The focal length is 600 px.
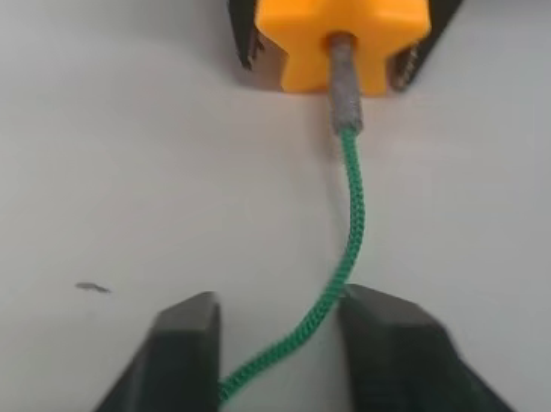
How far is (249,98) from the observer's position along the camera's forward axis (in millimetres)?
130

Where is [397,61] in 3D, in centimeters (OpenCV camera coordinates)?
(2.5, -3.0, 13.0)

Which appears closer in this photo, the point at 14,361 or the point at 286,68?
the point at 14,361

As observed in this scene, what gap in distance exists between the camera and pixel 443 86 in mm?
134

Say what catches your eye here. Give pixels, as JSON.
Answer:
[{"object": "lace", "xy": [334, 284]}]

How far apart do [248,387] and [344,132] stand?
0.165 ft

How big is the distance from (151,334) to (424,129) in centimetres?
7.5

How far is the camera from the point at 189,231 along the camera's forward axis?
112 mm

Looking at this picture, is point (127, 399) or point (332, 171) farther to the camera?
point (332, 171)

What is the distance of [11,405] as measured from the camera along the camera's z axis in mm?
93

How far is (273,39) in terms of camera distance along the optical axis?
0.118 meters

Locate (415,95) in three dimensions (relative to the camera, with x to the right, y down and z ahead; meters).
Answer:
(0.030, -0.023, 0.132)

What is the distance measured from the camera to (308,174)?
0.120m

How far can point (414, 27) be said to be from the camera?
0.114 meters

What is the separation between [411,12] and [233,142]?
0.136ft

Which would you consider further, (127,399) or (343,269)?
(343,269)

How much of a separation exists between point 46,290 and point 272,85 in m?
0.065

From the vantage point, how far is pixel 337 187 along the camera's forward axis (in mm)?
118
